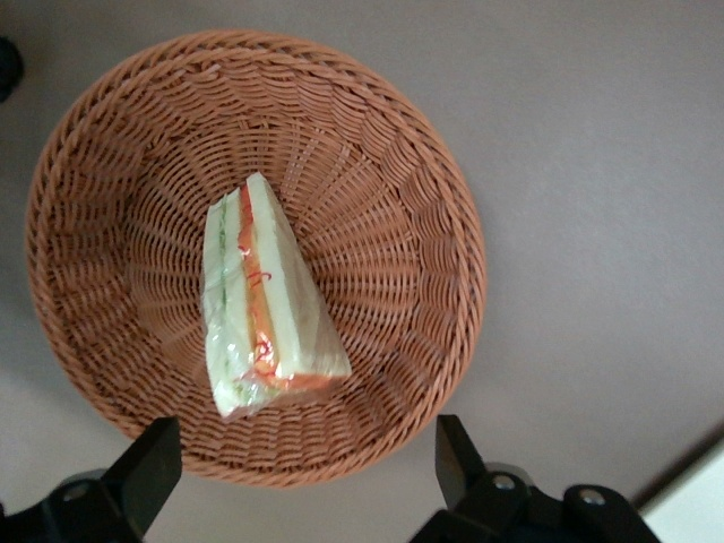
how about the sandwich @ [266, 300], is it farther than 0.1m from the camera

Yep.

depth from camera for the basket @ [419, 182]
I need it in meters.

0.265

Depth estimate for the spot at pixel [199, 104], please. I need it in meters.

0.277

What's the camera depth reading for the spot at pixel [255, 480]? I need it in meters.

0.306

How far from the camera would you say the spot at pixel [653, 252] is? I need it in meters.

0.296

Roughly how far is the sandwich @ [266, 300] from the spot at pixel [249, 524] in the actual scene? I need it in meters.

0.271

